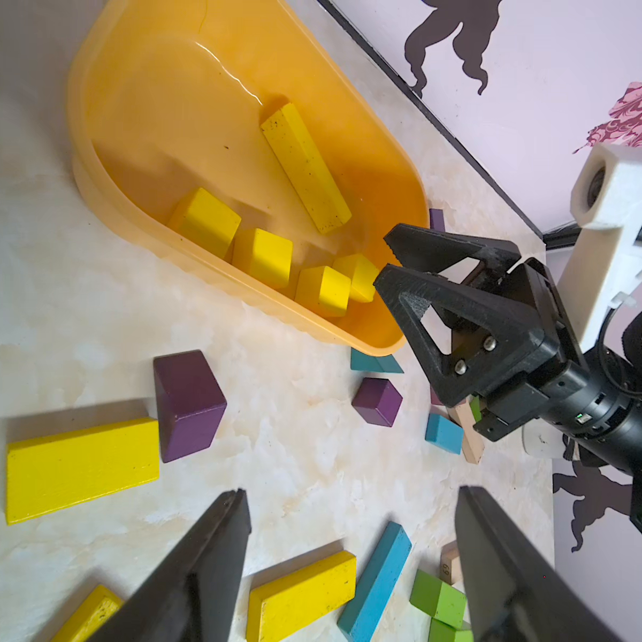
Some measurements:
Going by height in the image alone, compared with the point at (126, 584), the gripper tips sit higher.
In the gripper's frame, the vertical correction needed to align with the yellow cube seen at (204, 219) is 0.038 metres up.
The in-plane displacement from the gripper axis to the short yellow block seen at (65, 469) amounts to 0.132 metres to the left and 0.049 metres down.
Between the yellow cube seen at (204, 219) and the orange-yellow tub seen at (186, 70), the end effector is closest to the yellow cube.
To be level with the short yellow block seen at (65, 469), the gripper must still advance 0.054 metres.
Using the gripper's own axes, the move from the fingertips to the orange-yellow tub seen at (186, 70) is 0.105 metres to the left, 0.111 metres up and 0.209 metres forward.
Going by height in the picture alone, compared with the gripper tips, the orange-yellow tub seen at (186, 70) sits higher.
